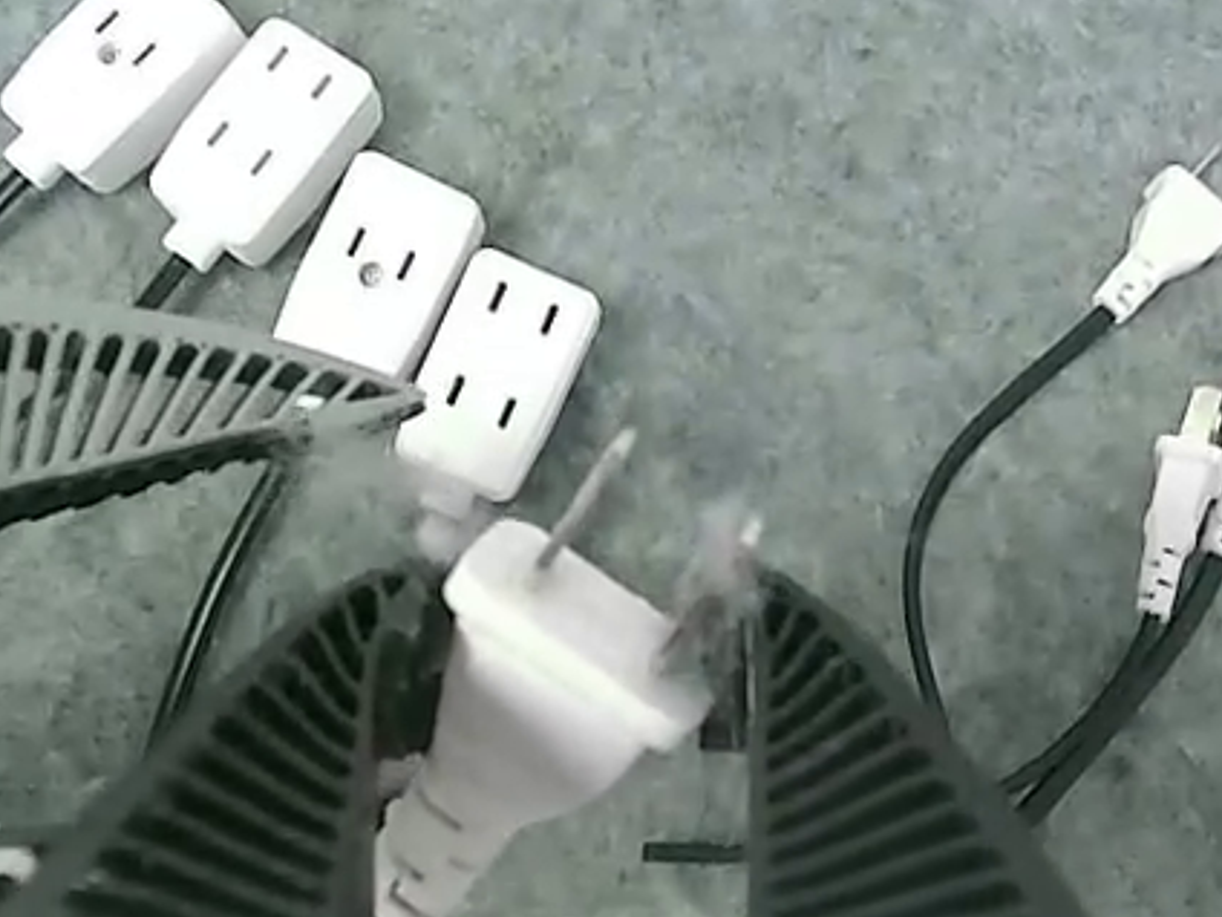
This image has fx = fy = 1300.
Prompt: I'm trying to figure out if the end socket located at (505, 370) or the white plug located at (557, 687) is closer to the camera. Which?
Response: the white plug

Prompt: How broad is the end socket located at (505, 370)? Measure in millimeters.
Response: 30 mm

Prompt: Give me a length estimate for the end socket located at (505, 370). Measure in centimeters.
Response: 4.7 cm

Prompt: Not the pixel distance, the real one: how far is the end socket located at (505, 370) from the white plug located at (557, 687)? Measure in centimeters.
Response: 15.7 cm

